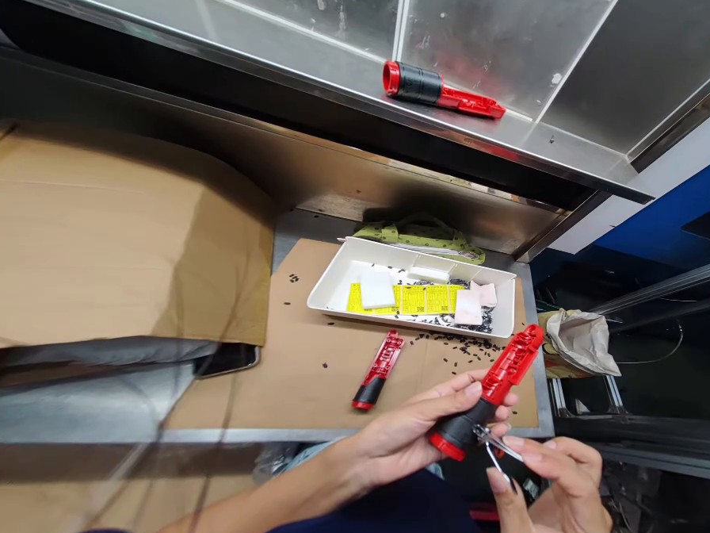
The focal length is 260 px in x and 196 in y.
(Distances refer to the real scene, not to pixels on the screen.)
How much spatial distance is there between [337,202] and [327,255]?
0.17 metres

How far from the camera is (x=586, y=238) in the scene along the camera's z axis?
523 millimetres

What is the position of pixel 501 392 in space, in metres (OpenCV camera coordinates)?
(0.117, 0.147, 0.195)

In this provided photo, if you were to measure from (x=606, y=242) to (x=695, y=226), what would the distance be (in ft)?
0.70

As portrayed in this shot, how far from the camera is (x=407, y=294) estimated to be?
57.3 cm

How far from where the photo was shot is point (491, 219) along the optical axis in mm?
597

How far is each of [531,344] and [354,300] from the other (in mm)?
397

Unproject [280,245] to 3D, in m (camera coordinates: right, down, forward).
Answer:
(-0.143, -0.059, 0.680)

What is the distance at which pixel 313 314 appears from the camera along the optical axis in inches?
22.53

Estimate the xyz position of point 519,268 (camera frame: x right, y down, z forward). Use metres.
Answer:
(0.436, 0.006, 0.628)

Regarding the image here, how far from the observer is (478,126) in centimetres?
29.3

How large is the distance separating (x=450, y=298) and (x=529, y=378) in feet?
0.90

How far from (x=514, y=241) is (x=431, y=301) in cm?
32.8

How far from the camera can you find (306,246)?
0.68 metres

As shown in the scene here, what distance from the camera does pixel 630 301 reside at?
2.005 ft

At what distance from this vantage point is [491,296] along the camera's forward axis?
1.732ft

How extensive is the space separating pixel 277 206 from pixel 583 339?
119.1 centimetres

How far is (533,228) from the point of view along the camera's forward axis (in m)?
0.57
